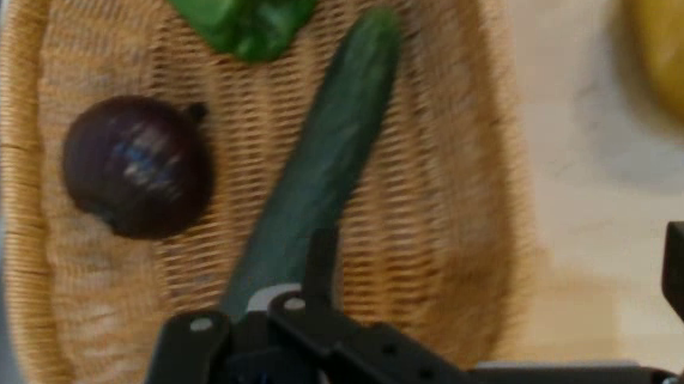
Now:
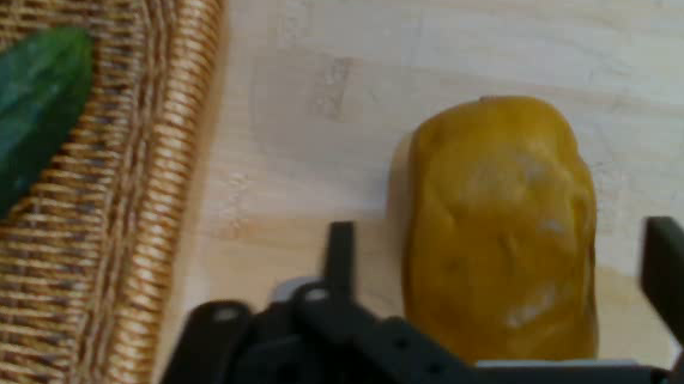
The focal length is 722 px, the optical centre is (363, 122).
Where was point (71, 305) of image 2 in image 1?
[436, 171]
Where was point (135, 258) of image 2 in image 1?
[501, 97]
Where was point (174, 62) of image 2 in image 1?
out of view
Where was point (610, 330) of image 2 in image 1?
out of view
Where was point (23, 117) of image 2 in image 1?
[379, 63]
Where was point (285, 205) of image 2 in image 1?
[545, 69]
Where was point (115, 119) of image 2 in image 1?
[417, 54]
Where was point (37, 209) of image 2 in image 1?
[392, 124]
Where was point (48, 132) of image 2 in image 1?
[392, 69]
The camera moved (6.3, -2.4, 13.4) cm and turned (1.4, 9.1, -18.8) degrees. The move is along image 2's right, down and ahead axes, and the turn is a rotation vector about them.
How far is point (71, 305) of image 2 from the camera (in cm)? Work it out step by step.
Same point in image 1: (436, 171)
Lens distortion: small
Without the rotation = (436, 171) rotated by (-1.4, -9.1, 18.8) degrees = (301, 191)
Disparity in x = 301 − 71 = 230 px
Pixels from centre = 301 − 363 = -62 px
Depth = (focal length × move right − pixels from centre × move ahead) ÷ disparity = (722 × 6.3 − (-62) × 13.4) ÷ 230 = (4548.6 − (-830.8)) ÷ 230 = 5379.4 ÷ 230 = 23.4 cm
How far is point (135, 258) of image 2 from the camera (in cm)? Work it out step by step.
Same point in image 1: (501, 97)
Lens distortion: small
Without the rotation = (501, 97) rotated by (-1.4, -9.1, 18.8) degrees = (385, 141)
Disparity in x = 385 − 135 = 250 px
Pixels from centre = 385 − 363 = 22 px
Depth = (focal length × move right − pixels from centre × move ahead) ÷ disparity = (722 × 6.3 − 22 × 13.4) ÷ 250 = (4548.6 − 294.8) ÷ 250 = 4253.8 ÷ 250 = 17.0 cm
